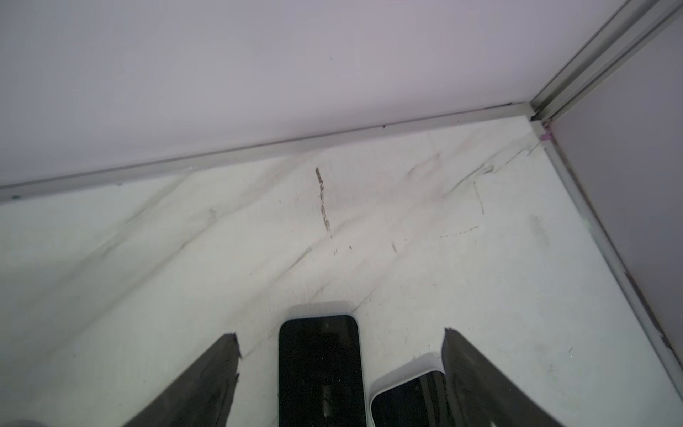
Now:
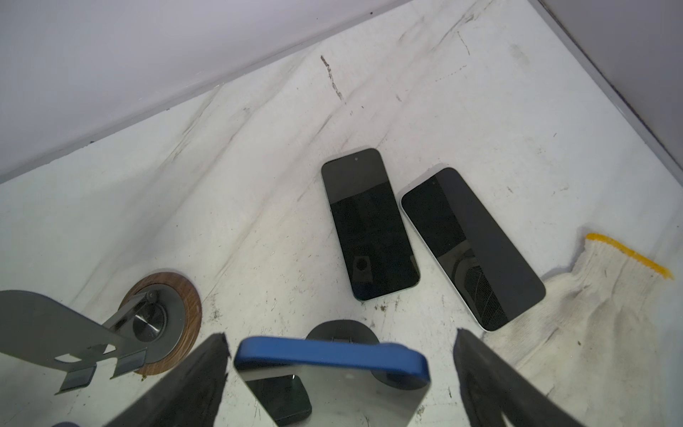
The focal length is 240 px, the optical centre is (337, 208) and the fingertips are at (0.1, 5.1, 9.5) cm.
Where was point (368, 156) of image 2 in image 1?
[342, 324]
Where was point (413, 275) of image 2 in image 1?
out of view
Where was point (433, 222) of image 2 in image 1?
out of view
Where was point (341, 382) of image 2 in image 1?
out of view
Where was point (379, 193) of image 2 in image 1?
[346, 378]
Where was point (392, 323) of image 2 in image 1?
out of view
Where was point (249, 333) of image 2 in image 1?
out of view
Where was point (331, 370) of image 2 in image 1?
out of view
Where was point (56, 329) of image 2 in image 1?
out of view
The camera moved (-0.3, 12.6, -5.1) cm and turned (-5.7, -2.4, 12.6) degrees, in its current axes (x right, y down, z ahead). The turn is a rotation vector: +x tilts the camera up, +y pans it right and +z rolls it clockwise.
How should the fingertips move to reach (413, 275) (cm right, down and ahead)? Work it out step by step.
In image 1: out of view, so can't triangulate
Depth ~ 24.0 cm
Right of the camera ~ 7.7 cm
Down from the camera ~ 6.2 cm
Offset = (right, down, depth) - fingertips = (7.7, 6.2, 24.0) - (0.1, 5.1, 9.5) = (7.6, 1.1, 14.5) cm
If I closed now, would that point be between the fingertips? no
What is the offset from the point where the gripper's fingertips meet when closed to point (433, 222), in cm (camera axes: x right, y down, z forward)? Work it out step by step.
In image 1: out of view, so can't triangulate
Depth ~ 25.1 cm
Right of the camera ~ 10.1 cm
Down from the camera ~ 1.3 cm
Offset = (right, down, depth) - fingertips = (10.1, 1.3, 25.1) - (0.1, 5.1, 9.5) = (10.0, -3.8, 15.6) cm
If I closed now, would that point be between the fingertips? no
